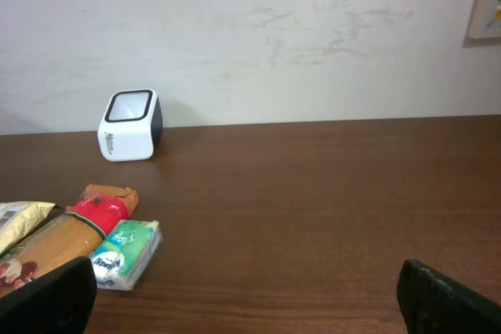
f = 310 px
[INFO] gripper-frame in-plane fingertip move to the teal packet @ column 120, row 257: left: 0.121 meters / down: 0.139 meters
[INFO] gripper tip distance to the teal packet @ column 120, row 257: 0.244 meters
